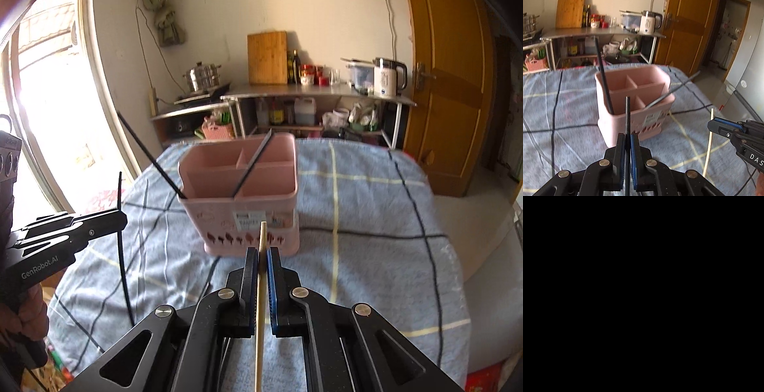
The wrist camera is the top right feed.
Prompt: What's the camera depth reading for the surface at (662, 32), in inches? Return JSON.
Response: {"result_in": 52.7}

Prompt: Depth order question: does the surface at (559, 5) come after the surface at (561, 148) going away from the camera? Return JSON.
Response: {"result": true}

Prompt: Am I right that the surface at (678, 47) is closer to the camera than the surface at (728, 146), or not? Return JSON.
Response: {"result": false}

